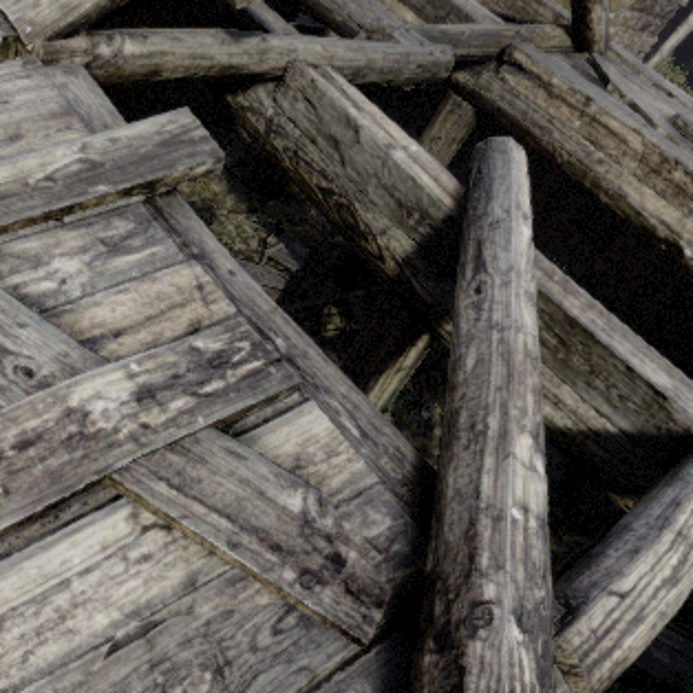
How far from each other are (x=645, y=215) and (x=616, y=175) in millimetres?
550

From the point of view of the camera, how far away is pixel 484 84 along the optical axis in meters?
9.32

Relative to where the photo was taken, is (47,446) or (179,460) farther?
(179,460)

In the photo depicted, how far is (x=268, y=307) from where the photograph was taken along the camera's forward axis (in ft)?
12.2

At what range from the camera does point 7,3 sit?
170 inches

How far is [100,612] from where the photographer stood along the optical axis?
8.00 feet

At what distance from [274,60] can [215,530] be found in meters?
4.64

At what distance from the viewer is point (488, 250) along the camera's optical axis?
4434mm

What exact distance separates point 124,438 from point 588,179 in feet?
24.3

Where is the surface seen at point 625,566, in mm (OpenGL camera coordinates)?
(1181, -969, -3394)

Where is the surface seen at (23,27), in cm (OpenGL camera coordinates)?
(-215, 211, -436)

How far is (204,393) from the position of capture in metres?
3.02

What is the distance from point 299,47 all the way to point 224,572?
5005mm

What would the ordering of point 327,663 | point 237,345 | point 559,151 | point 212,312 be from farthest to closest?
point 559,151
point 212,312
point 237,345
point 327,663

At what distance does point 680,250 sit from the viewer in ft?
27.7

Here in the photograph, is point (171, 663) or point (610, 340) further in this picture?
point (610, 340)

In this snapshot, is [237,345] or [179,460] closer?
[179,460]

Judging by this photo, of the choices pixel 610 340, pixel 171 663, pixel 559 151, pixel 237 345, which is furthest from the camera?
pixel 559 151

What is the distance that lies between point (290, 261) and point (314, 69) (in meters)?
5.26

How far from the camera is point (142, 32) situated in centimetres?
511

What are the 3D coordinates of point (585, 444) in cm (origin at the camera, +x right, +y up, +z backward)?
(155, -67, -517)

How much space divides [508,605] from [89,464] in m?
1.59

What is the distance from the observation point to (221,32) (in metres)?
5.69
